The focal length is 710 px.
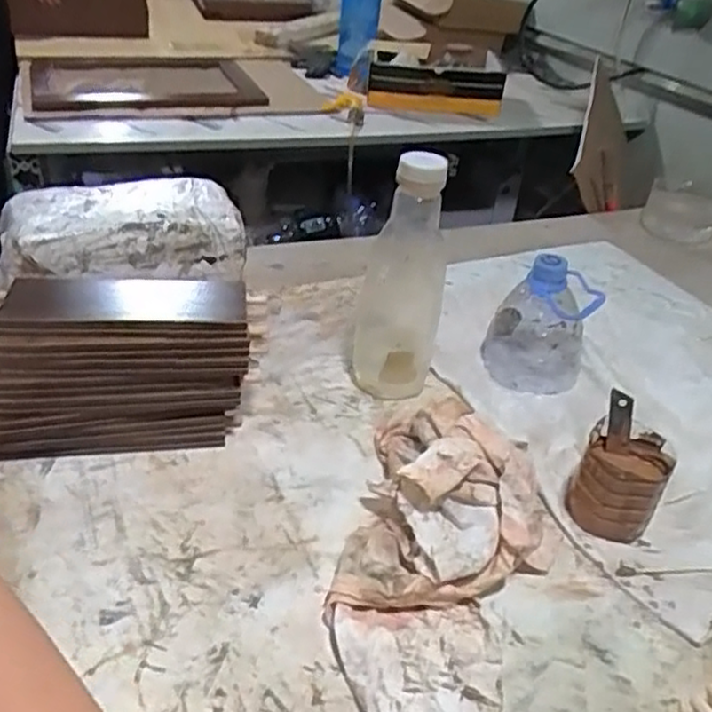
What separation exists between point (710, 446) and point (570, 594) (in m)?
0.23

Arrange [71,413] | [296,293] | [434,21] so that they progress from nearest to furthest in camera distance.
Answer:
[71,413] → [296,293] → [434,21]

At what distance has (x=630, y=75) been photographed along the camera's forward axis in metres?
1.63

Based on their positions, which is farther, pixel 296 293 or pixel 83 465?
pixel 296 293

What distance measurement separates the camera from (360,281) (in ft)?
2.95

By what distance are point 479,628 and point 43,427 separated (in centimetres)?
36.5

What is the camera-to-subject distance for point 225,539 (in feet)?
1.74

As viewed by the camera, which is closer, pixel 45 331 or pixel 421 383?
pixel 45 331

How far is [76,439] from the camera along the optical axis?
22.76 inches

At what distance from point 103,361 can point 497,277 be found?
57.4cm

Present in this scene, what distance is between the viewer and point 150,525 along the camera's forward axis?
0.53 metres

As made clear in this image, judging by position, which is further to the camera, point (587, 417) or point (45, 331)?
point (587, 417)

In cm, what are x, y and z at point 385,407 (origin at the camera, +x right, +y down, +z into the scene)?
(2.8, 5.0, 69.0)

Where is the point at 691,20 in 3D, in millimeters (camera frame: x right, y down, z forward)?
(605, -606, 1284)

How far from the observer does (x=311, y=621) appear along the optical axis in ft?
1.57

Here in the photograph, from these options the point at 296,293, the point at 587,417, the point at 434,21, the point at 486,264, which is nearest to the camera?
the point at 587,417

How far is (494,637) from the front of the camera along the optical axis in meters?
0.48

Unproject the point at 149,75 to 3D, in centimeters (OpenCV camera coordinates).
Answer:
(-62.2, -84.7, 210.5)

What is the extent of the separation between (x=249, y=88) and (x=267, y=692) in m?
1.75

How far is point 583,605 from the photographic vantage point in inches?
20.18

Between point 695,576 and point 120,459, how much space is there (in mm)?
449

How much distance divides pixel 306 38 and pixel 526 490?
2.23 metres

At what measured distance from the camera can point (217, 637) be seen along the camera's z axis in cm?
46.2
